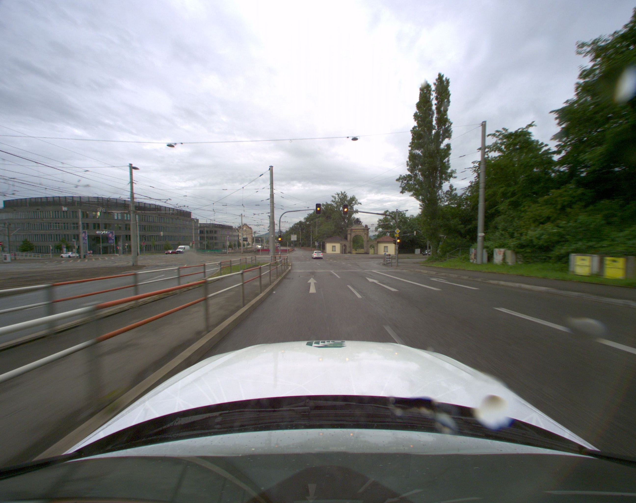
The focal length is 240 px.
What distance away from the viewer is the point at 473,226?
28010 mm

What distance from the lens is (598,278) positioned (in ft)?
31.2

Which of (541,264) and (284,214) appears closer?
(541,264)

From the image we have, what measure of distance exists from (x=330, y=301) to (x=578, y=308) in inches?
258

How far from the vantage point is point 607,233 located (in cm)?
1206

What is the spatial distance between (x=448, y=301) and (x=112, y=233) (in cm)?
10201

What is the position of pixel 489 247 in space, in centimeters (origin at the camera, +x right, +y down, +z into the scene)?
(1365, -19, 1939)

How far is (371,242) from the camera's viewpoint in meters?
71.4

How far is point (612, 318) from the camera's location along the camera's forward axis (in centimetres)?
524

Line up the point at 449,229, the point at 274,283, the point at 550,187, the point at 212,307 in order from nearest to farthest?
the point at 212,307, the point at 274,283, the point at 550,187, the point at 449,229

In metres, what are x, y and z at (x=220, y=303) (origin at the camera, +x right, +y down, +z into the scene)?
(-3.04, 1.56, 7.08)

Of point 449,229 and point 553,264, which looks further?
point 449,229

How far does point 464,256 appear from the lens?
23.3 metres

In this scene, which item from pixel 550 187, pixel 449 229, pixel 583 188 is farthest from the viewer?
pixel 449 229

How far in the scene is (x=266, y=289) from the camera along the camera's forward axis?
954cm

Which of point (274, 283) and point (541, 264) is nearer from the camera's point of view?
point (274, 283)

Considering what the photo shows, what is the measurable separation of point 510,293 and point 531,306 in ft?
6.93

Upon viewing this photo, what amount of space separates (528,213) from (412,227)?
54.7 m

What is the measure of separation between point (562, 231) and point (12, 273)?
130 feet

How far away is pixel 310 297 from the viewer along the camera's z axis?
8.41 m

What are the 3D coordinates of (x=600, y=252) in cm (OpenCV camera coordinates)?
(1297, 10, 1109)

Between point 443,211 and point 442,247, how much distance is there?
15.2ft

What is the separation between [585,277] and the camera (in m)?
10.4
